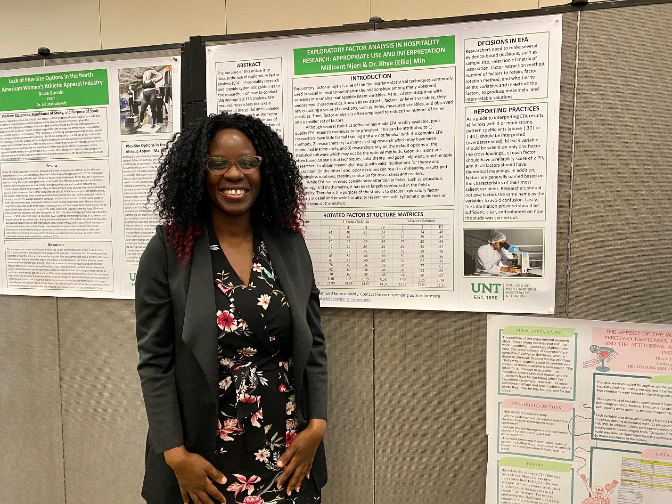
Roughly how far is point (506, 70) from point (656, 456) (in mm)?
1256

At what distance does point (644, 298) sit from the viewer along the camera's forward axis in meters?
1.25

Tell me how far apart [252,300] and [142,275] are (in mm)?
274

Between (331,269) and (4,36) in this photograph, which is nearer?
(331,269)

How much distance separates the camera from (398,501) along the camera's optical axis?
1.44 metres

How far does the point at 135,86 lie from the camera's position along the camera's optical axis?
59.1 inches

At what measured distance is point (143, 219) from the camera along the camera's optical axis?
60.5 inches

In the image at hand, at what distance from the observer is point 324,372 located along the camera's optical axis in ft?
3.90

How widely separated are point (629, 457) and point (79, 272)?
6.51 feet

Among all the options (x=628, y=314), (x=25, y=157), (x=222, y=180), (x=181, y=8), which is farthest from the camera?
(x=181, y=8)

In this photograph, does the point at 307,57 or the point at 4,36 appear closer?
the point at 307,57

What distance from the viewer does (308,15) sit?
6.35ft

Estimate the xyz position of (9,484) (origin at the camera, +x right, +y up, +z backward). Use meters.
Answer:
(-1.35, -0.96, -1.73)

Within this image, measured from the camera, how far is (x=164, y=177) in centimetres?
115

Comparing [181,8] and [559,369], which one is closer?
[559,369]

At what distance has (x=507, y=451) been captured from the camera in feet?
4.47

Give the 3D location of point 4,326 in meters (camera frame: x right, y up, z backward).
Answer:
(-1.34, -0.30, -1.69)

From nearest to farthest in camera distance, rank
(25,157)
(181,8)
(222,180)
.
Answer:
(222,180)
(25,157)
(181,8)

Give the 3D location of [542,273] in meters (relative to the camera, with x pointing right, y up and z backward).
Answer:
(0.64, -0.07, -1.29)

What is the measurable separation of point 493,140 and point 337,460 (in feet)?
3.92

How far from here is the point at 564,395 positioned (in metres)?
1.31

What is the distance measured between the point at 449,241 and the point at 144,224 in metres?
1.09

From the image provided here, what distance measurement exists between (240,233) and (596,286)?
1073mm
